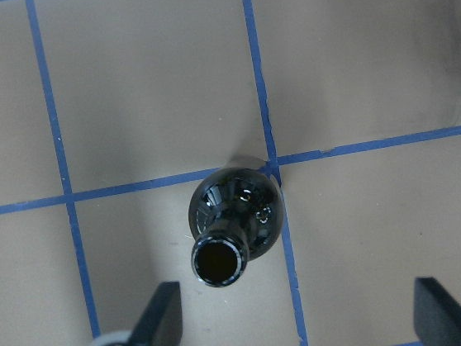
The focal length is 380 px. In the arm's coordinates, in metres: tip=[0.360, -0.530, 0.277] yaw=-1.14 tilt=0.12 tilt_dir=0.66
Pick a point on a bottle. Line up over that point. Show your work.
Bottle: pixel (235, 206)
Spot straight below the gripper: (284, 198)
Gap right in the image ~ -0.036 m
Gap up in the image ~ 0.019 m, after correcting for the viewing angle (in raw pixels, the point is below the landing spot)
Image right, in the arm's axes = (cos(yaw), sin(yaw)) = (cos(-1.14), sin(-1.14)) = (0.418, -0.909)
Image up, in the arm's axes = (-sin(yaw), cos(yaw)) = (0.909, 0.418)
Move = gap right * image right + gap up * image up = -0.036 * (0.418, -0.909) + 0.019 * (0.909, 0.418) = (0.002, 0.041) m
New position = tip + move = (0.360, -0.530) + (0.002, 0.041) = (0.362, -0.489) m
Distance to move = sqrt(0.002**2 + 0.041**2) = 0.041 m
Lined up before moving (within 0.02 m)? 0.041 >= 0.02, so no
